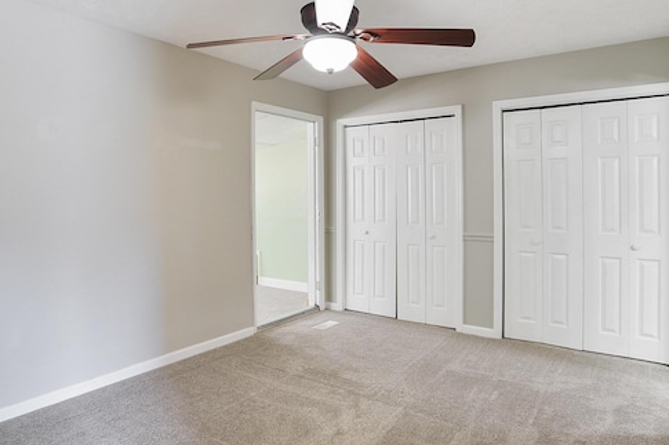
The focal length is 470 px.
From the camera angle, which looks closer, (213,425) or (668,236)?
(213,425)

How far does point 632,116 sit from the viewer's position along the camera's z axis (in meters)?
3.64

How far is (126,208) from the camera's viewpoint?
3276mm

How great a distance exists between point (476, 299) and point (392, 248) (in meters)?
0.99

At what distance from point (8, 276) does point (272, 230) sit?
4.44 metres

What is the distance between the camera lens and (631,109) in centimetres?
364

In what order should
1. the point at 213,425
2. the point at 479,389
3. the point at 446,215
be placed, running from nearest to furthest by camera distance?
1. the point at 213,425
2. the point at 479,389
3. the point at 446,215

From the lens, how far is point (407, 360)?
368 centimetres

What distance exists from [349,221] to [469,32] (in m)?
3.23

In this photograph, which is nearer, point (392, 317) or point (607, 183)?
point (607, 183)

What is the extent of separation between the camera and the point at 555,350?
155 inches

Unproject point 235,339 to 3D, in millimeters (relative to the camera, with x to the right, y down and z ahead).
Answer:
(-875, 1026, 4146)

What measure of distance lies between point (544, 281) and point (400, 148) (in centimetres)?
182

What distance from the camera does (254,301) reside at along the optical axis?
434 centimetres

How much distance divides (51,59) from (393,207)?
3219 mm

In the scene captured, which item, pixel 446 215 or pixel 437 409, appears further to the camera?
pixel 446 215

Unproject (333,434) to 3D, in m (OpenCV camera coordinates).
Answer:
(-0.01, 1.13, 2.55)

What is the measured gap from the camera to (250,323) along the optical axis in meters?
4.32

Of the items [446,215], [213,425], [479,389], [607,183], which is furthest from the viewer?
[446,215]

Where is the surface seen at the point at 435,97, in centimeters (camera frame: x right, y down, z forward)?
(95, -119, 446)

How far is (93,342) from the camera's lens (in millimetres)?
3115

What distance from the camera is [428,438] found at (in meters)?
2.52

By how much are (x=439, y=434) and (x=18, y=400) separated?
7.92 ft
